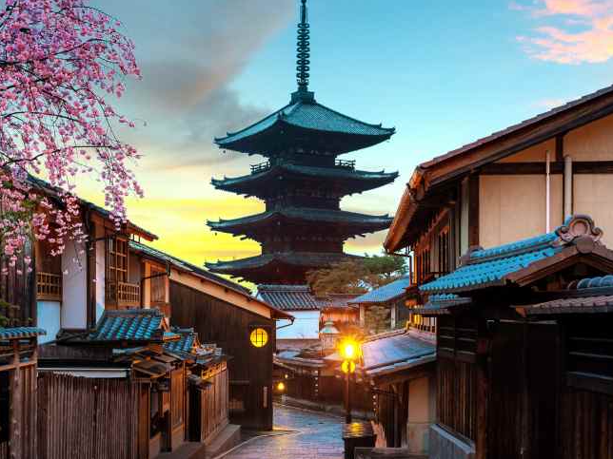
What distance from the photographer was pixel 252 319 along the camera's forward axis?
30.5 m

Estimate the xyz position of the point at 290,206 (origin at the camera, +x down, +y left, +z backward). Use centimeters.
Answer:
(-130, 90, -4909)

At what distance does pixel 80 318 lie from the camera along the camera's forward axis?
63.8 ft

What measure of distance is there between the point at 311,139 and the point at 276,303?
34.4ft

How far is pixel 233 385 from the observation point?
3021 centimetres

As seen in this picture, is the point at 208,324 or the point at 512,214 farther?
the point at 208,324

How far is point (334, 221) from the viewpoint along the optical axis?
4863 cm

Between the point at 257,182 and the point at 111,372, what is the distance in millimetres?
33018

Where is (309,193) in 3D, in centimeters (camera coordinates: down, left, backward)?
(-210, -19, -4997)

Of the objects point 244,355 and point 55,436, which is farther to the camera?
point 244,355

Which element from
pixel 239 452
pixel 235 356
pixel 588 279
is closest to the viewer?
pixel 588 279

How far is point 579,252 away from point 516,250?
1.33m

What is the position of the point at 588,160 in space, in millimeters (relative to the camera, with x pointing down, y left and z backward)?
(-1014, -4119, -12597)

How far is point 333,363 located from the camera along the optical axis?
28958 mm

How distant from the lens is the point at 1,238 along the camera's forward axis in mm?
15046

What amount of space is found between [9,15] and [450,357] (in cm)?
842

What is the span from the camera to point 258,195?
52.2 meters

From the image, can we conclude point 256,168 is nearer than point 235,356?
No

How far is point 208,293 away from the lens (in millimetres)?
30094

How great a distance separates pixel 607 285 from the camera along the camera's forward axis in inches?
295

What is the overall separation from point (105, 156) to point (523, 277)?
596 cm

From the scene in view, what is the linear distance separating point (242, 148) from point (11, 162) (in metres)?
41.1

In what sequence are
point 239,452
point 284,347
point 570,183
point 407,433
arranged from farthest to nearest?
1. point 284,347
2. point 239,452
3. point 407,433
4. point 570,183
